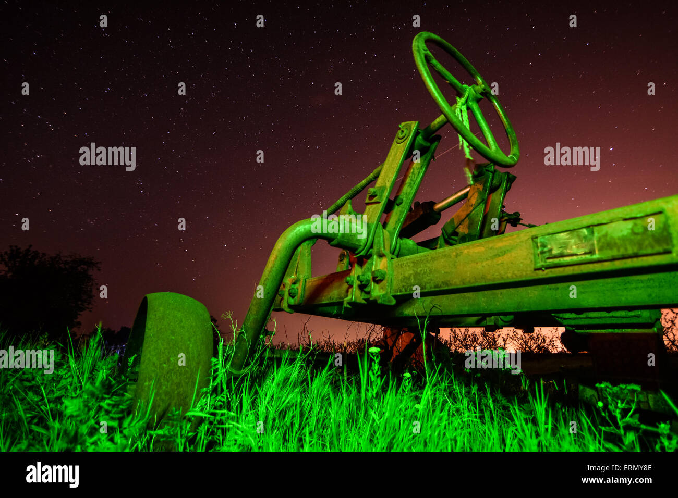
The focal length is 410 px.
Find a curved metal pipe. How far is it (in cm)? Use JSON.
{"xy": [271, 288], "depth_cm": 99.8}
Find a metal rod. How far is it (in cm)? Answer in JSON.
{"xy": [355, 189], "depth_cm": 143.9}
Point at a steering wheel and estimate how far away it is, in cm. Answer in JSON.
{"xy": [468, 96], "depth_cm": 110.2}
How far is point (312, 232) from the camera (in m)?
1.019
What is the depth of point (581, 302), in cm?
75.8
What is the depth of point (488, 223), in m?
1.242
